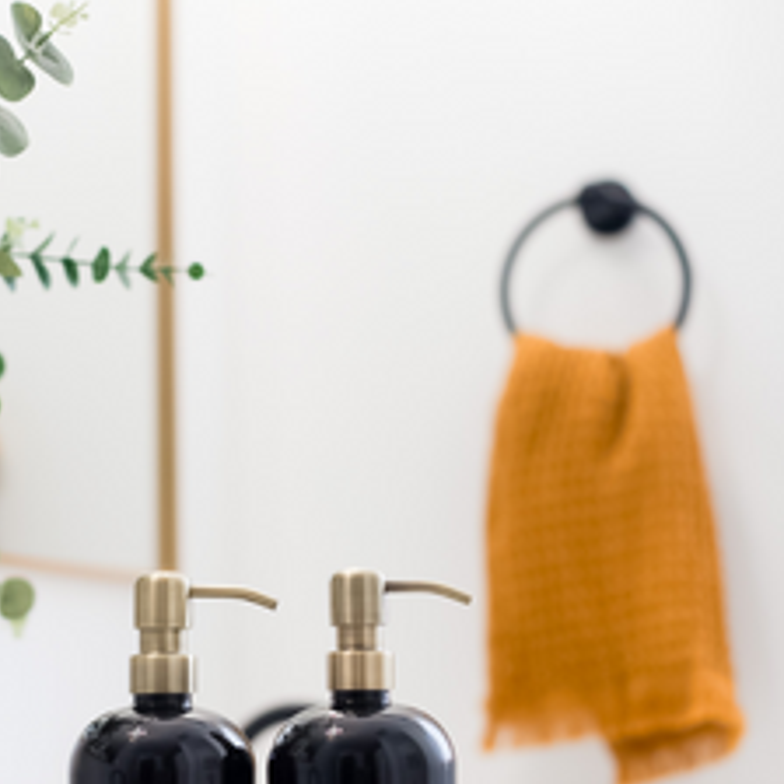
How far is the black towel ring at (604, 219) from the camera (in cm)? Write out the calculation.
Opposite edges: (501, 267), (691, 267)
Physical size ~ 16.0 cm
Size in the image = 691 - 501 = 190 px
Focal length ~ 1730 px
Distance = focal length * physical size / size in the image = 1730 * 16.0 / 190 = 145.7 cm
